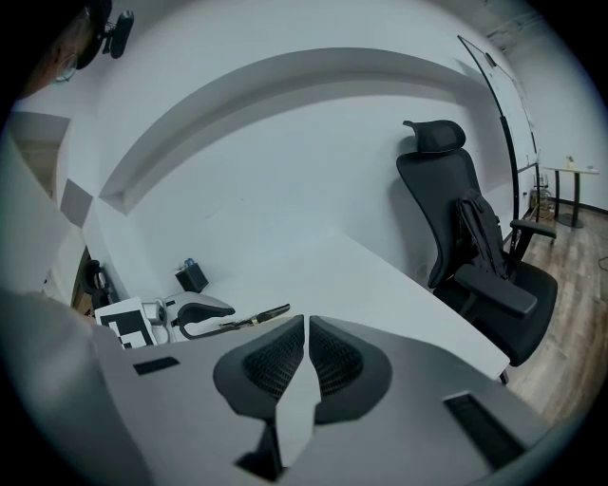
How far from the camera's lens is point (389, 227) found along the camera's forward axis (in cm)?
66.0

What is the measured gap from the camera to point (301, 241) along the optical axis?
648 mm

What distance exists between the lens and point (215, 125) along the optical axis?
1.577ft

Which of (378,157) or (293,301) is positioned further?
(378,157)

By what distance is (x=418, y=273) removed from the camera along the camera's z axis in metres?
0.76

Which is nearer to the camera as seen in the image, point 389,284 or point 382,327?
point 382,327

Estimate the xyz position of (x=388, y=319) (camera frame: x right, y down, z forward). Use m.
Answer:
(0.126, 0.115, 0.184)

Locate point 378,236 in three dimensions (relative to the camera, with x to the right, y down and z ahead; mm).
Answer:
(370, -33, 669)

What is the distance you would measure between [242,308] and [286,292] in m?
0.13

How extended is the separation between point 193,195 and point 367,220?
829 mm

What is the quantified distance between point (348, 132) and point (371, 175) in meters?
0.22

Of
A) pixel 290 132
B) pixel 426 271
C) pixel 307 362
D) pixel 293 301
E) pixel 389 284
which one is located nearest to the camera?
pixel 307 362

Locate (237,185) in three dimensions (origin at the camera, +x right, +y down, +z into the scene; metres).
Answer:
(-0.286, -0.250, 0.563)

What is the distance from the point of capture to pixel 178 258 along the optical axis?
0.62 metres

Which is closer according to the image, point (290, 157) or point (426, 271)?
point (290, 157)

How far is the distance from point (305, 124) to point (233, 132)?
319 millimetres

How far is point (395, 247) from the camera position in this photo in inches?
27.31

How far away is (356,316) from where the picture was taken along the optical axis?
0.702 feet

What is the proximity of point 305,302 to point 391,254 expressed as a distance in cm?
62.5

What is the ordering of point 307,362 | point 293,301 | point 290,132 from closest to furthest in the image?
point 307,362, point 293,301, point 290,132

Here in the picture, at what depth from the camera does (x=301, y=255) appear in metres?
0.56

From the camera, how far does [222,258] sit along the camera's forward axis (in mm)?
641

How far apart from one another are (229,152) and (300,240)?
0.51 m
